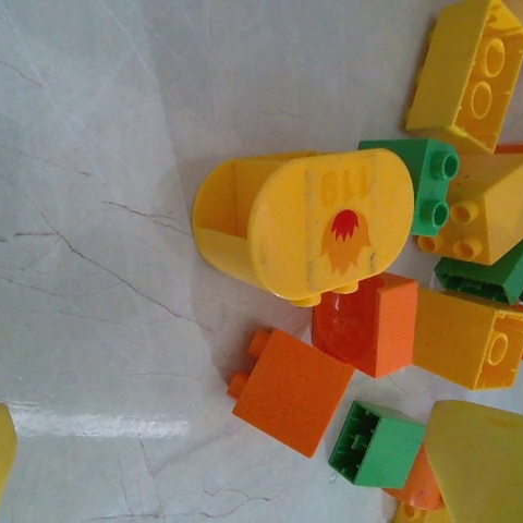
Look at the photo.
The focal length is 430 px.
### Suppose the robot spins its wrist half a turn around the camera's viewing axis. Would the green brick @ (x=499, y=282) then appear right or left of the green lego @ (x=378, y=444)? Answer in JSON.
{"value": "left"}

### With y pointing up, when moving the mouse from the green brick @ (x=499, y=282) to the green lego @ (x=378, y=444), is the vertical offset negative or positive? Answer in JSON.
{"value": "negative"}

### In 'from the camera, the orange brick @ (x=291, y=394) is on the ___ of the green brick @ (x=499, y=282)', which option is incorrect, left or right? Answer in JSON.
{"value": "right"}

### To close the gap between the orange brick @ (x=291, y=394) and the green lego @ (x=378, y=444) by moving only the orange brick @ (x=291, y=394), which way should the arm slide it in the image, right or left? Answer in JSON.
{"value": "right"}

